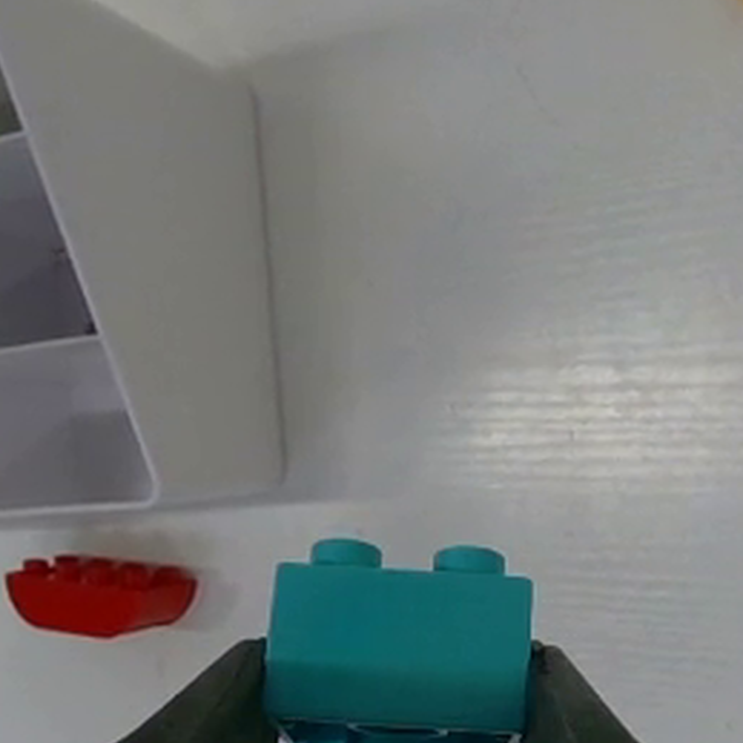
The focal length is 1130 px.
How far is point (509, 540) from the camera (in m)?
0.36
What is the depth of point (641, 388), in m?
0.34
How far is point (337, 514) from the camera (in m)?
0.39
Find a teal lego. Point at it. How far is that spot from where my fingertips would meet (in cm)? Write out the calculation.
Where the fingertips would meet: at (396, 670), depth ≈ 14.9 cm
Teal lego: at (394, 664), depth ≈ 13.4 cm
Forward = object depth - fingertip depth = 13.4 - 14.9 = -1.5 cm
Right of the fingertips ≈ 0.0 cm
Down from the fingertips ≈ -0.3 cm
Total distance = √(forward² + right² + down²) = √((-1.5)² + 0.0² + (-0.3)²) = 1.5 cm
